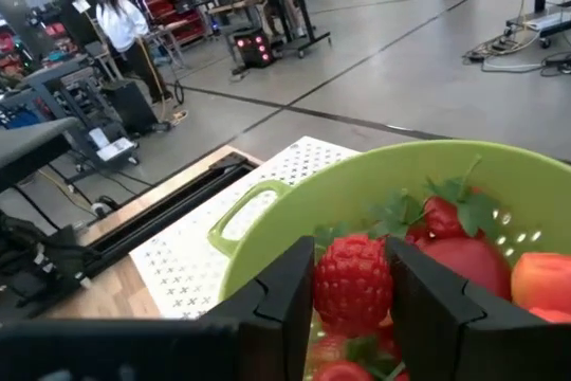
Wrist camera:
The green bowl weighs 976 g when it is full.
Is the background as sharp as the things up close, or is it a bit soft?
A bit soft and blurry
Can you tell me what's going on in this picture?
A black gripper is holding a bumpy red berry over a green bowl of fruit, with a large workspace in the background.
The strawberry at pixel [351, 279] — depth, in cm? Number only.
9.1
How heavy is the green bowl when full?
976 g
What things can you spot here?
Black gripper, red berry, green bowl, fruit, patterned white sheet, grey floor, cables, a person
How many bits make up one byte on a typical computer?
Eight
